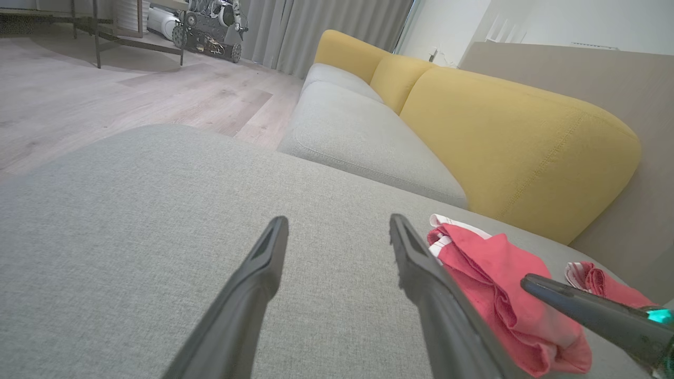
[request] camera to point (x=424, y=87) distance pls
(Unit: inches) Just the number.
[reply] 54.5
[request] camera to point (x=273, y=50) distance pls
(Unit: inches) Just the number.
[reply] 130.2
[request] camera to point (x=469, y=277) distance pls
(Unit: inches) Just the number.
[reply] 9.4
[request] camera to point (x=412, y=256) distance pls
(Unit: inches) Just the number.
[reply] 3.2
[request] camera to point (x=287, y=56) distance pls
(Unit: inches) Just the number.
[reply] 131.8
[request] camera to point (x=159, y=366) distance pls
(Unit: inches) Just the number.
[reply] 6.1
